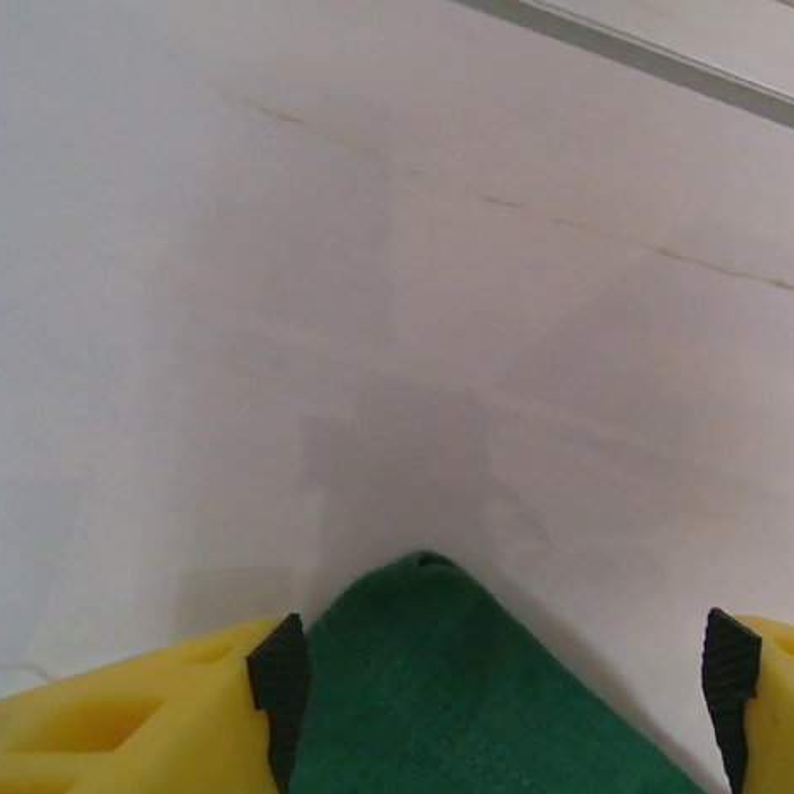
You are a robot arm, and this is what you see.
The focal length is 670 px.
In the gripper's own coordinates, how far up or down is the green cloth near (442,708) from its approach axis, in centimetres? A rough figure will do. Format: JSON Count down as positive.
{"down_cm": 2}

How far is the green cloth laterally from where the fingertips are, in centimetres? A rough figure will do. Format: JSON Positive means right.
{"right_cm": -1}

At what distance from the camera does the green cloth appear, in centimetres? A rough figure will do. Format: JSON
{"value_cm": 11}

